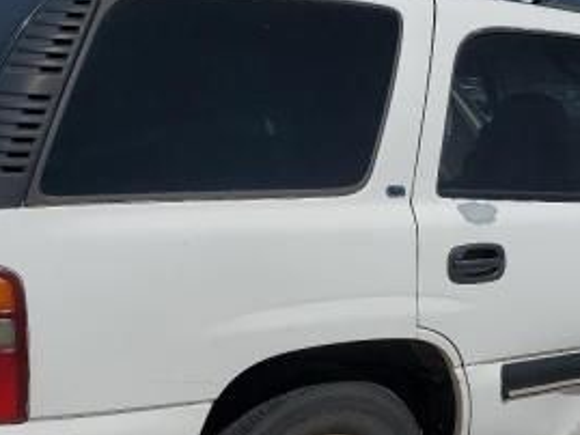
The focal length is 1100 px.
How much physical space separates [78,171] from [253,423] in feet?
2.81

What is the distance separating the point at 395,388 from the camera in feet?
11.5

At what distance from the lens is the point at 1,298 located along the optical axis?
8.67 ft

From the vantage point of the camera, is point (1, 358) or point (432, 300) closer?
point (1, 358)

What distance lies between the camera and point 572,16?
12.3 ft

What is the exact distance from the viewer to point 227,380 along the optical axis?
9.66 ft

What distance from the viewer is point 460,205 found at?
3320 mm

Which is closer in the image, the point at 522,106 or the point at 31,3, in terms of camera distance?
the point at 31,3

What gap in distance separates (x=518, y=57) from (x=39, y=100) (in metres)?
1.61

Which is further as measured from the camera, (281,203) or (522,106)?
(522,106)

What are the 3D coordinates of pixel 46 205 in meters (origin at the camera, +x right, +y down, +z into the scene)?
(-0.58, -0.03, 2.70)

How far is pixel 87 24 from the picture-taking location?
2834 millimetres

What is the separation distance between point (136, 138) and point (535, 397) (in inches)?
63.0

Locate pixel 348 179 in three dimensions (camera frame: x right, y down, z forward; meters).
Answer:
(0.17, -0.11, 3.16)

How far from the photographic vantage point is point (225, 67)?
3.01 metres

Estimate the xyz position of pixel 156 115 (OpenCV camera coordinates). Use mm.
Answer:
(-341, -261, 2893)

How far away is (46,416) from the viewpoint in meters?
2.72

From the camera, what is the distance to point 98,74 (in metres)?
2.82

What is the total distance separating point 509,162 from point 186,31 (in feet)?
3.81

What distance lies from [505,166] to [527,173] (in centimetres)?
9

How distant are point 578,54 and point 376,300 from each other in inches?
48.6
